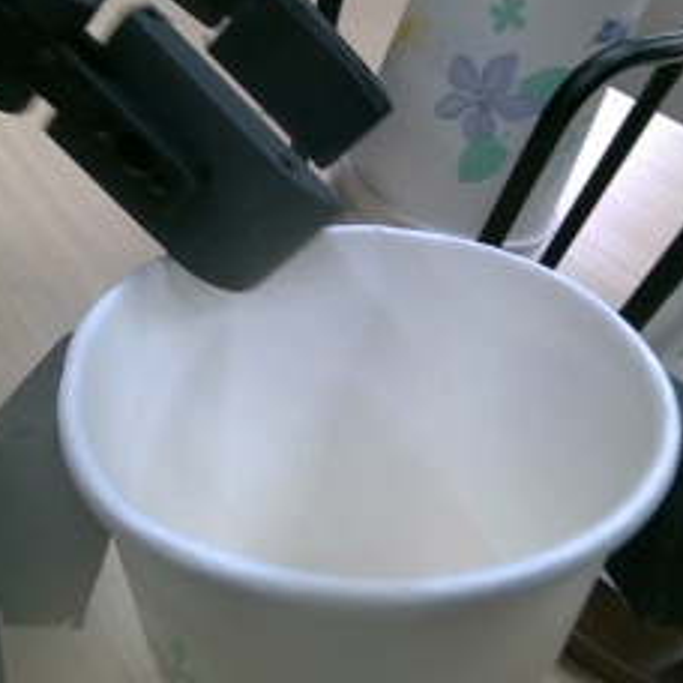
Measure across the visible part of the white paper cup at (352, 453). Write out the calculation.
True size ≈ 6.0 cm
Opposite edges: (64, 453), (678, 453)
Size in pixels = 678 - 64 = 614 px
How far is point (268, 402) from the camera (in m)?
0.10
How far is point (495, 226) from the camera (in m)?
0.16
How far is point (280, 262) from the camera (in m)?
0.10
